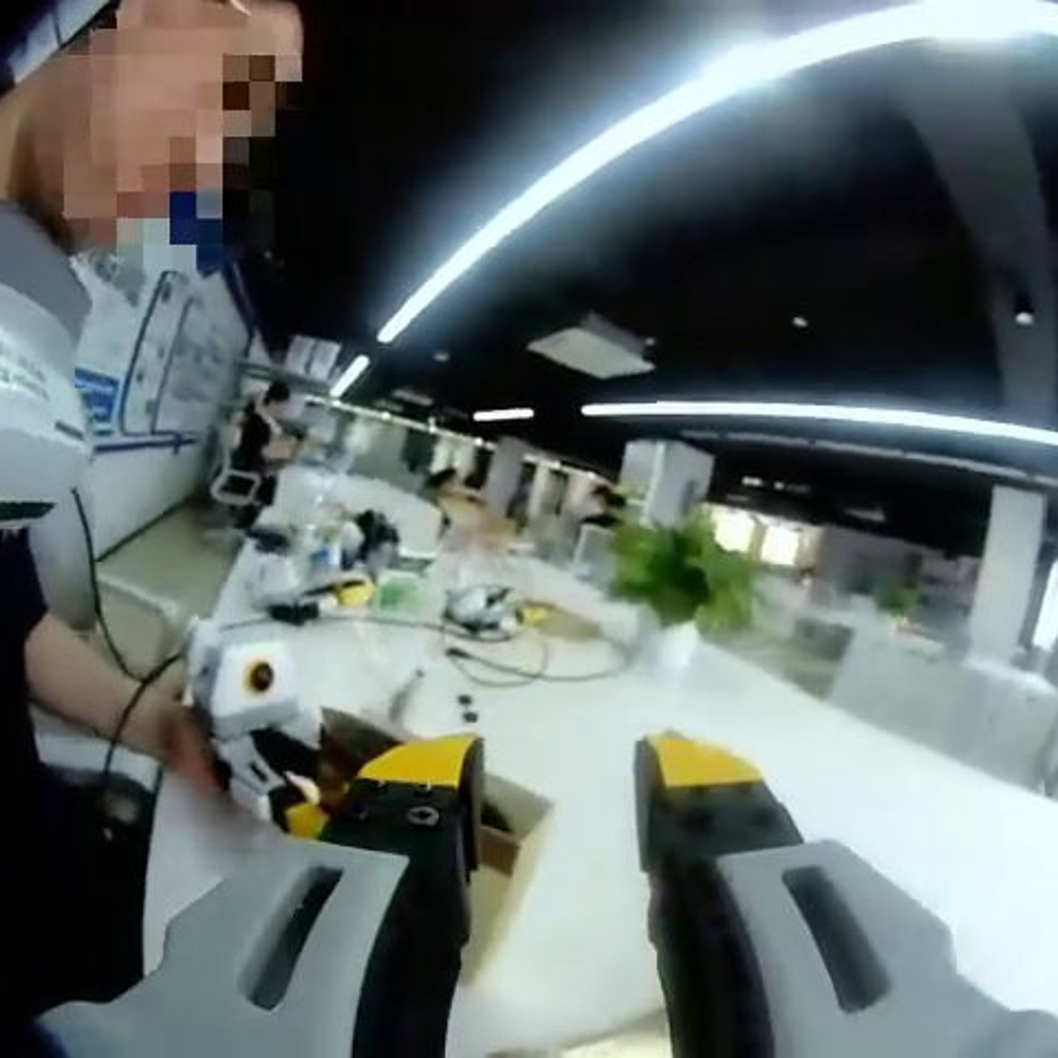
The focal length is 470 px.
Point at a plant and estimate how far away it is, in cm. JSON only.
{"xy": [675, 571], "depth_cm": 89.7}
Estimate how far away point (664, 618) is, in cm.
92.4
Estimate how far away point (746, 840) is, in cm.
5.6
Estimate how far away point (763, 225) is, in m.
2.045
